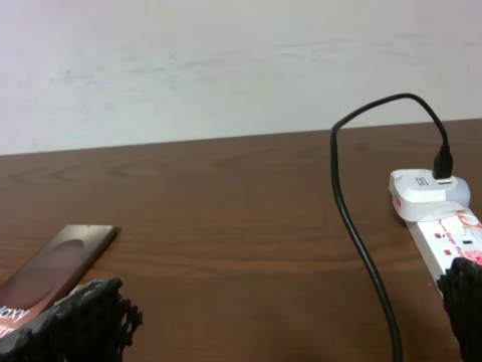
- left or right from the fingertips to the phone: Left
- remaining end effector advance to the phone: 202 millimetres
